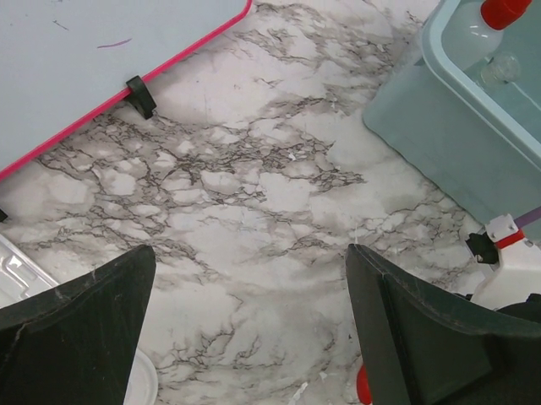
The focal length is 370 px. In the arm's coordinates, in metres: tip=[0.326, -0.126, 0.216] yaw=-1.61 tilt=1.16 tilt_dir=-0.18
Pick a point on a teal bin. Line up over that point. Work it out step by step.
Teal bin: at (511, 147)
Going straight down, the gripper lands at: (191, 282)
Error right in the picture ~ 0.250 m
Error up in the picture ~ 0.110 m
Picture right, in the arm's axes = (cos(yaw), sin(yaw)) = (cos(-1.61), sin(-1.61)) = (-0.039, -0.999)
Picture up, in the arm's axes = (-sin(yaw), cos(yaw)) = (0.999, -0.039)
Move = error right * picture right + error up * picture up = 0.250 * (-0.039, -0.999) + 0.110 * (0.999, -0.039) = (0.100, -0.254) m
Target = tip + move = (0.326, -0.126) + (0.100, -0.254) = (0.426, -0.380) m
Distance to move = sqrt(0.100**2 + (-0.254)**2) = 0.273 m
Lined up to begin with (within 0.02 m)? 0.273 >= 0.02, so no
